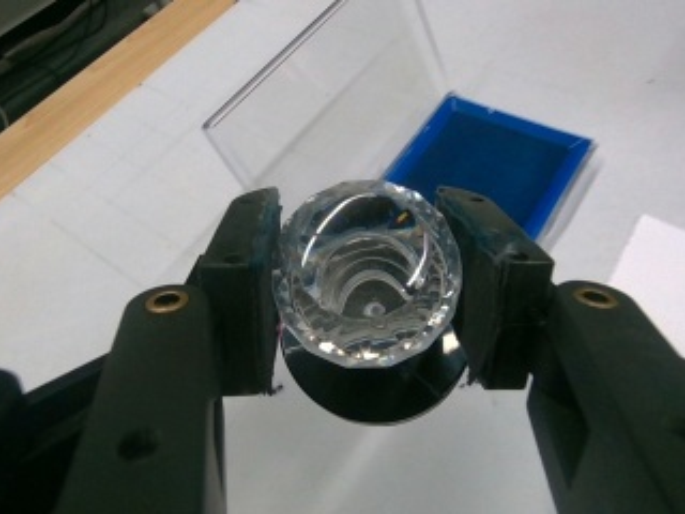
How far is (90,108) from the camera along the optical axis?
0.370 meters

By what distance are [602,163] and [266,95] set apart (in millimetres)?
183

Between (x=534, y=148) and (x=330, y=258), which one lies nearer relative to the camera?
(x=330, y=258)

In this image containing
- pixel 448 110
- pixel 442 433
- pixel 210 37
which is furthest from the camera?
pixel 210 37

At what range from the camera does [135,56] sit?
0.401m

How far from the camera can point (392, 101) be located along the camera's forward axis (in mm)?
300

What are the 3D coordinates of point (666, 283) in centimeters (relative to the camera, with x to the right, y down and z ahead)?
(14.8, 1.2, 21.3)

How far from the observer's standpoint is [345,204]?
0.318ft

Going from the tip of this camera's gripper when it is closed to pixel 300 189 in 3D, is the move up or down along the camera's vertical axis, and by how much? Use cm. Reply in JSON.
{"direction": "up", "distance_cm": 3.5}

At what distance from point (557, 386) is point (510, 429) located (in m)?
0.127

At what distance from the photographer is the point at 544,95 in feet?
0.936

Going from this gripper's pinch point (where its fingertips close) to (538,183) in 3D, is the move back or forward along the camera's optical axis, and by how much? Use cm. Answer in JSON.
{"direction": "forward", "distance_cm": 12.7}

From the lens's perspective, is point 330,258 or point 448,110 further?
point 448,110

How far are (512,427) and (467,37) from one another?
0.854 ft

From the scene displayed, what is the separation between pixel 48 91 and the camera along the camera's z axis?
4.960 ft

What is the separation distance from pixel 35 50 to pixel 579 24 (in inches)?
76.07

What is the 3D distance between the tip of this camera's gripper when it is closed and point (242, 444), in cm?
13.5

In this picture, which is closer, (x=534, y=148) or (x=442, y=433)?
(x=442, y=433)

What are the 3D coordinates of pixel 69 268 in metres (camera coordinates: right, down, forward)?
(-0.159, 0.007, 0.266)

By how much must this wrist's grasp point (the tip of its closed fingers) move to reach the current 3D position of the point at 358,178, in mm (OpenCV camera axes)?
(6, -41, 164)

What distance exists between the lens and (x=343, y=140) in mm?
289

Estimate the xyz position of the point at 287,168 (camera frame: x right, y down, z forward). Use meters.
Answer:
(-0.033, -0.054, 0.283)

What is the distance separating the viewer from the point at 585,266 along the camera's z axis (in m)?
0.223

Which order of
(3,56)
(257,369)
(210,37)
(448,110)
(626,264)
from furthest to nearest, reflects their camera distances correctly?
(3,56) → (210,37) → (448,110) → (626,264) → (257,369)

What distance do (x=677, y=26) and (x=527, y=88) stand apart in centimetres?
11.0

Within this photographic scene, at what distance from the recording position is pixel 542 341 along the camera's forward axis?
8.2 centimetres

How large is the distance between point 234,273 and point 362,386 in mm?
46
